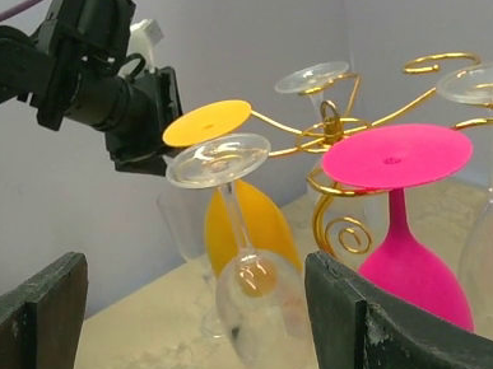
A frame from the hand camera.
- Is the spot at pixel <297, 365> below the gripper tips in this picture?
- Yes.
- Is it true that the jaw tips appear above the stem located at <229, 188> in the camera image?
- No.
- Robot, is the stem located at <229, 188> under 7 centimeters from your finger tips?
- No.
